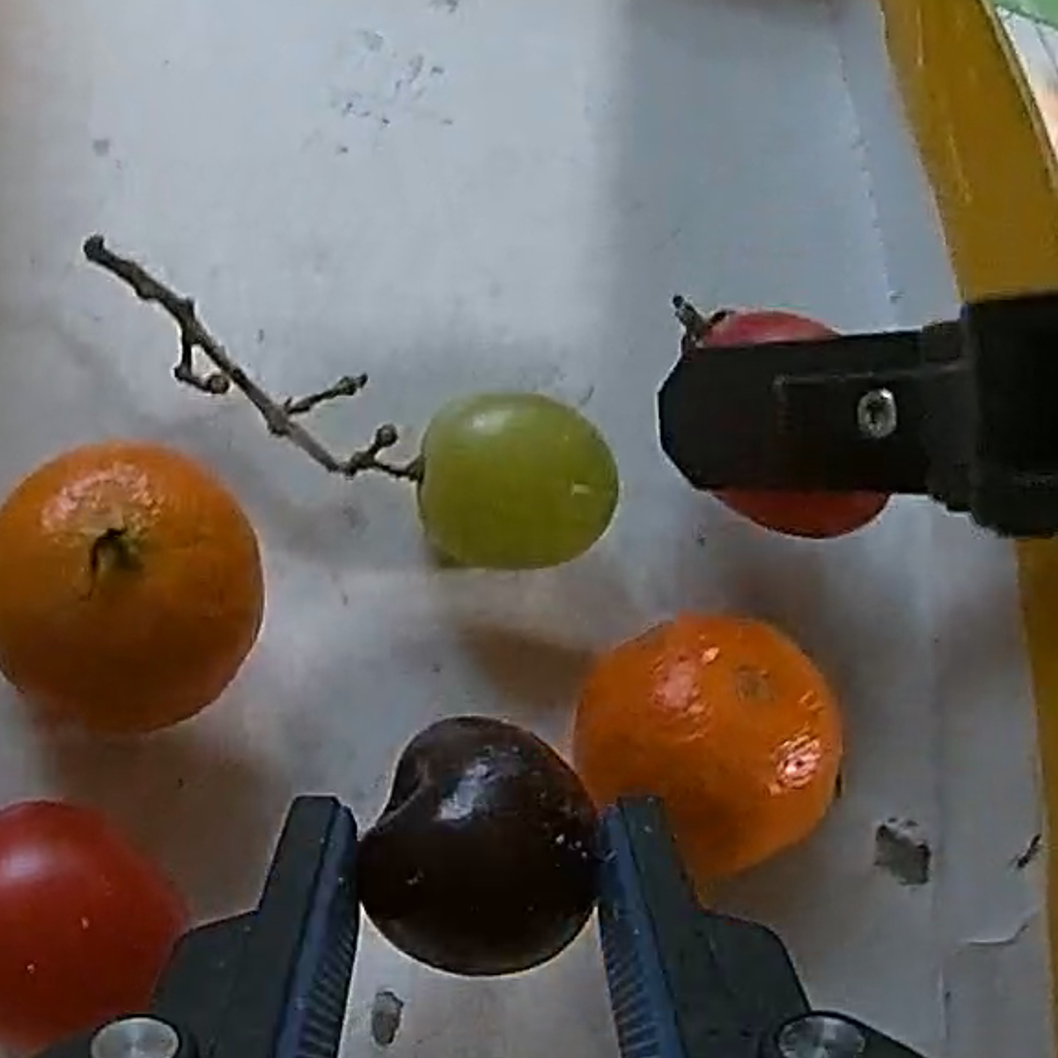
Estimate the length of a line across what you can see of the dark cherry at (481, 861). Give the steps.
True size ≈ 2.8 cm
Edge pixels: (431, 967), (541, 740)
Apparent size = √((541 - 431)² + (967 - 740)²) = 252 px
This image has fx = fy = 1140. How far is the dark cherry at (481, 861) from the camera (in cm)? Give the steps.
Depth = focal length × true size / apparent size = 1140 × 2.8 / 252 = 12.7 cm
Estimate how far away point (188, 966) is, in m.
0.093
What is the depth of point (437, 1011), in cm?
14.3
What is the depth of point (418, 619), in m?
0.162
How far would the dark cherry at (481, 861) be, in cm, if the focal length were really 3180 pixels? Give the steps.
Depth = focal length × true size / apparent size = 3180 × 2.8 / 252 = 35.3 cm
